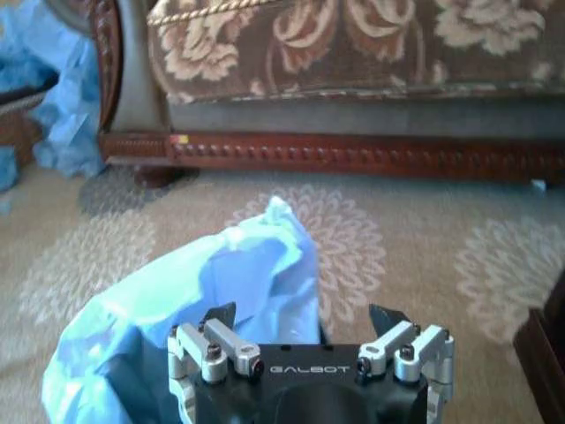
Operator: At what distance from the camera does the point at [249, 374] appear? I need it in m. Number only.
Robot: 0.125
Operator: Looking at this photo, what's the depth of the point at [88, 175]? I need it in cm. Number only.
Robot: 106.6
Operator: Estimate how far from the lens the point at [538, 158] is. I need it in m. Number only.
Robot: 0.708
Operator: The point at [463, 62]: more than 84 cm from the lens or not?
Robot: Nope
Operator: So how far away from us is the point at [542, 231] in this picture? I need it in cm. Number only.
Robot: 70.3
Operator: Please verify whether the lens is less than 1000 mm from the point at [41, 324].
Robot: Yep
